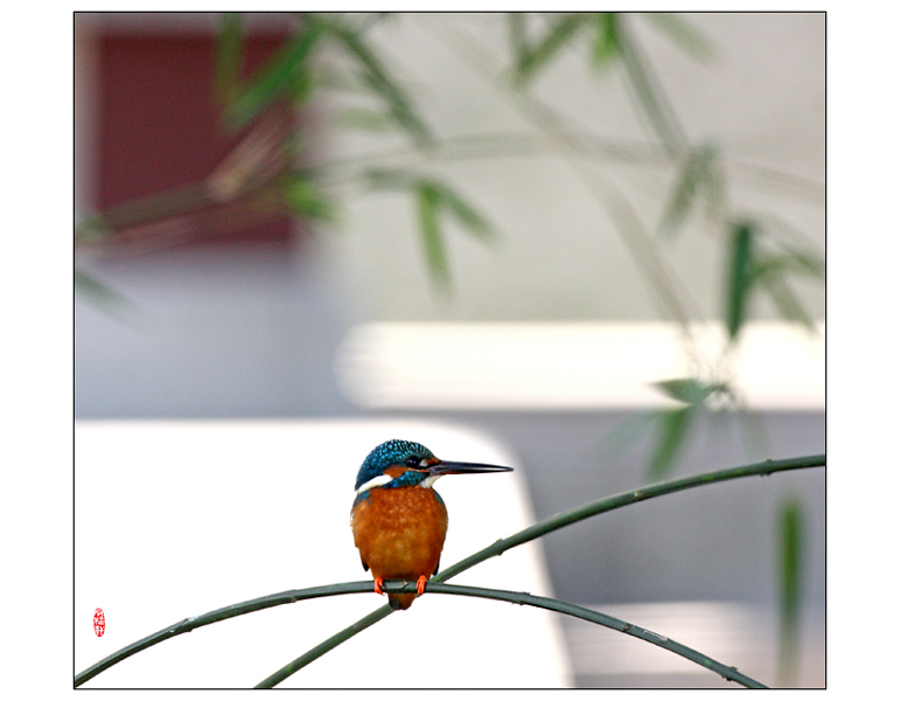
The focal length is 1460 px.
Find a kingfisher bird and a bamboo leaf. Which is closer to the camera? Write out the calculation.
Kingfisher bird: pixel (403, 514), depth ≈ 73.5 cm
Bamboo leaf: pixel (378, 78), depth ≈ 86.7 cm
Comparison: 73.5 < 86.7
Closer to the camera: kingfisher bird
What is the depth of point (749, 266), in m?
0.882
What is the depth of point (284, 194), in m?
0.940
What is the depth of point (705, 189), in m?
0.955
